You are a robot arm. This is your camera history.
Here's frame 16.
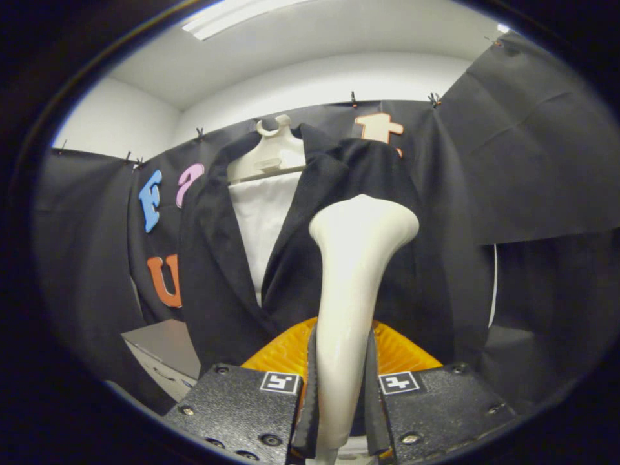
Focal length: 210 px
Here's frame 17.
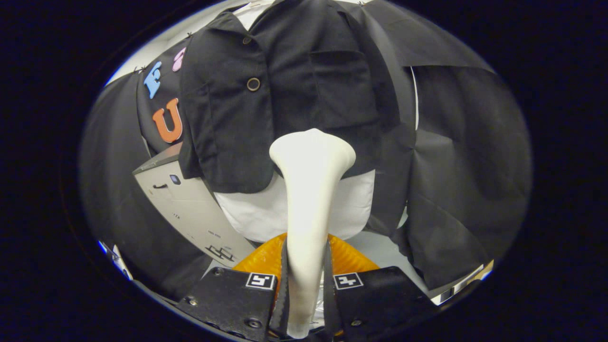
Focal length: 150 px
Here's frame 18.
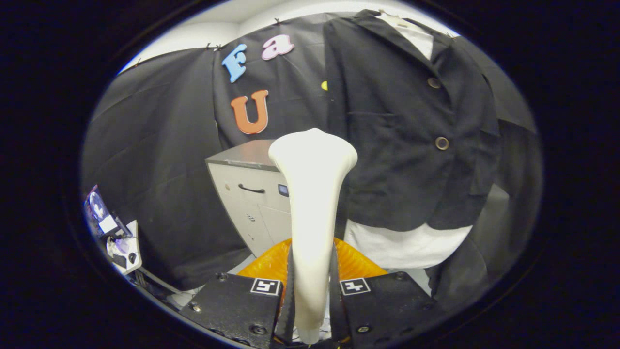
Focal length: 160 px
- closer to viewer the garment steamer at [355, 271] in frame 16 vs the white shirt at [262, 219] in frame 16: garment steamer
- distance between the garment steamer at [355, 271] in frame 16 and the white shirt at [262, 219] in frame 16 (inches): 7.4
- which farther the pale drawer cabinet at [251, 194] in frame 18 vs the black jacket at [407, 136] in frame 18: pale drawer cabinet
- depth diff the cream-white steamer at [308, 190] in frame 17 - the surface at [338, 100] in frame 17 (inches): -3.1
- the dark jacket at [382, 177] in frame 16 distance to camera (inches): 9.5
